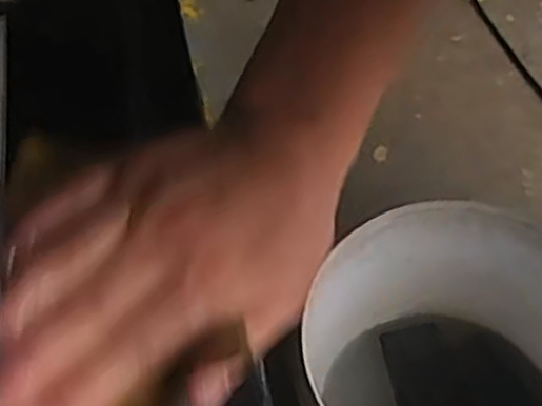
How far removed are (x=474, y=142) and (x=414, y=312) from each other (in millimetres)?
458

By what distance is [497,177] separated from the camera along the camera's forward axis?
4.432 feet

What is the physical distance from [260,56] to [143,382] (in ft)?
0.513

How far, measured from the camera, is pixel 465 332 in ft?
3.268

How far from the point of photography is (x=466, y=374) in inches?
38.69

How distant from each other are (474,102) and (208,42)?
1.586ft

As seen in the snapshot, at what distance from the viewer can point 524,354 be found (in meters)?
0.982

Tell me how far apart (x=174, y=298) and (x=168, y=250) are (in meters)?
0.018

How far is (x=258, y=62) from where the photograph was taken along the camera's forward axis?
34.7cm

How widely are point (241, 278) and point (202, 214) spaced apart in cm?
2.9

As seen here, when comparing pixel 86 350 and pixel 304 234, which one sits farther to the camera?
pixel 304 234

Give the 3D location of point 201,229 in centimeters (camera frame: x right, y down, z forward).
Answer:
(-2.7, 1.0, 29.5)

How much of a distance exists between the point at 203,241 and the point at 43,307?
0.064 m

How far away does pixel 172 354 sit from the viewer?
0.280 m

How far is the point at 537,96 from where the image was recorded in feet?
4.519

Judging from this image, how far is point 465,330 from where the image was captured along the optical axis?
0.997m

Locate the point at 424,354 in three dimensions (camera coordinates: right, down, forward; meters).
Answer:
(0.188, 0.190, 0.994)

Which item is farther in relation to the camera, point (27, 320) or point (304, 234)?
point (304, 234)

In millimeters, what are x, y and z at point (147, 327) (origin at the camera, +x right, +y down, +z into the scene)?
(-45, 45, 279)

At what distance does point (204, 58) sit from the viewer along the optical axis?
4.646ft
